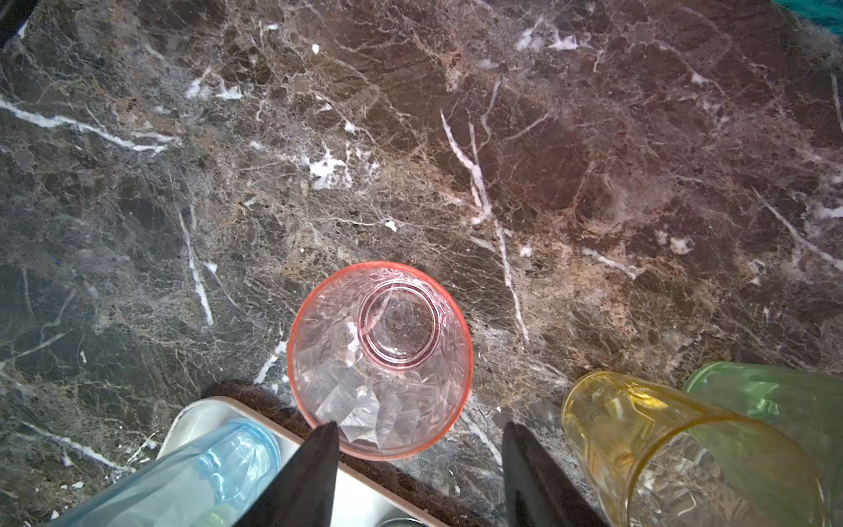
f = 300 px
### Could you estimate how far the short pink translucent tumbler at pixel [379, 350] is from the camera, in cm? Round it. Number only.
22

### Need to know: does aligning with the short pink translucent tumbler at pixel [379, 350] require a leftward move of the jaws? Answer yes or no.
Yes

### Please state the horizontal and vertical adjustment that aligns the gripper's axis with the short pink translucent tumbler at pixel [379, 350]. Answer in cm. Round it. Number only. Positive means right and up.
(-3, -6)

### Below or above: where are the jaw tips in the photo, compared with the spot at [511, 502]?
Above

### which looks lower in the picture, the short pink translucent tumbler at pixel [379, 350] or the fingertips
The fingertips

